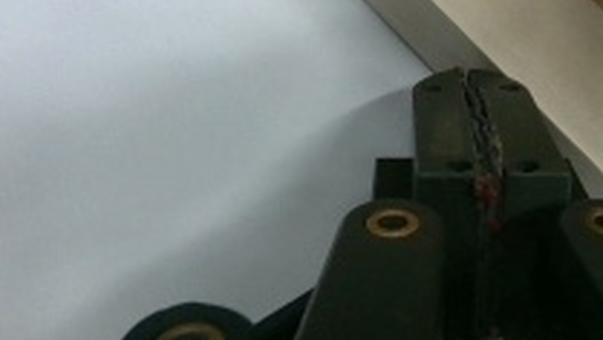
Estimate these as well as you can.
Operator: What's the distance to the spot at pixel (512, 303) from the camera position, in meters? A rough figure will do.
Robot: I'd estimate 0.08 m.
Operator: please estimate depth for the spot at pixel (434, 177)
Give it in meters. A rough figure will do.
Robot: Approximately 0.08 m.
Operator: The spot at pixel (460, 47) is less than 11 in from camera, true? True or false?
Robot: true
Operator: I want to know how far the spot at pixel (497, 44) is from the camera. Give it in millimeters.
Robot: The depth is 117 mm.
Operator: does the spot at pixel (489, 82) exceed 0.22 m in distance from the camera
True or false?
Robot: false
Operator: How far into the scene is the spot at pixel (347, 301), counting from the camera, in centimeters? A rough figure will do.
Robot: About 6 cm.
